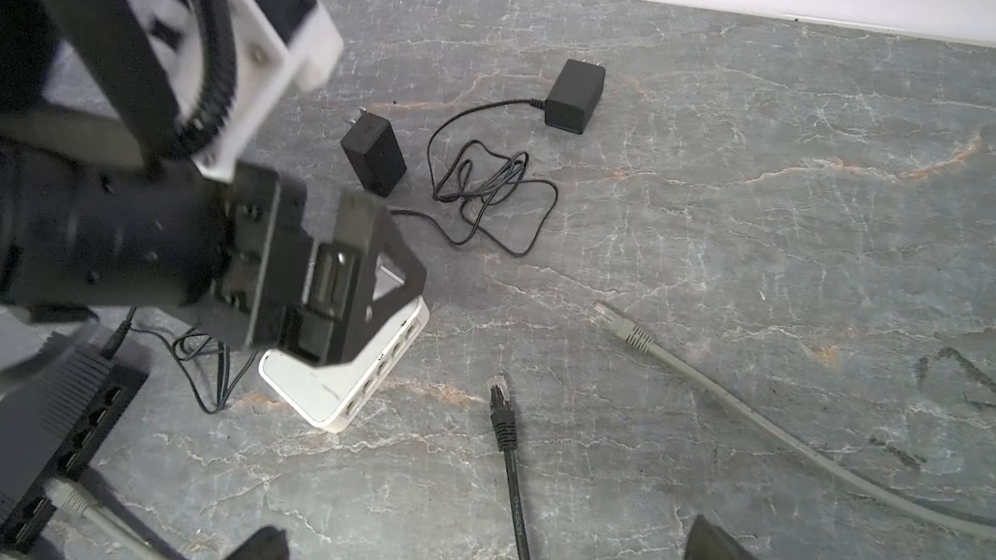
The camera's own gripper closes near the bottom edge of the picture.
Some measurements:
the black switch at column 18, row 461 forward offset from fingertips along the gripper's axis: 14.4 centimetres
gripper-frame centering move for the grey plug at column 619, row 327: Right: 8.9 centimetres / down: 5.0 centimetres
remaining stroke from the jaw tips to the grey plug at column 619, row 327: 18.2 centimetres
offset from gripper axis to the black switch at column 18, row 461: Left: 29.9 centimetres / down: 11.8 centimetres
